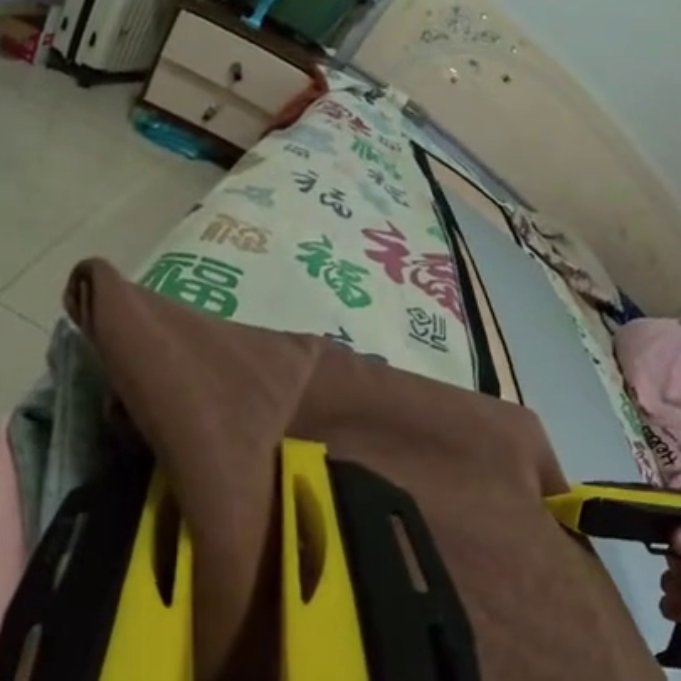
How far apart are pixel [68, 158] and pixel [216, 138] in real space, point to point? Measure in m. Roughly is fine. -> They're about 0.72 m apart.
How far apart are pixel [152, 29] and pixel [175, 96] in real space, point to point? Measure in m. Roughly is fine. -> They're about 0.63 m apart.
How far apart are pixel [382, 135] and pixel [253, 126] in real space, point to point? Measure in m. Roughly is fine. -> They're about 0.65 m apart.
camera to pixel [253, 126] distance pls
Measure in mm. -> The camera is 2098 mm from pixel [253, 126].
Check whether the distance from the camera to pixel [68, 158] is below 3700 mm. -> yes
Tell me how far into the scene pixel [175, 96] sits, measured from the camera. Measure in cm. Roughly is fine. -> It's roughly 203 cm from the lens.
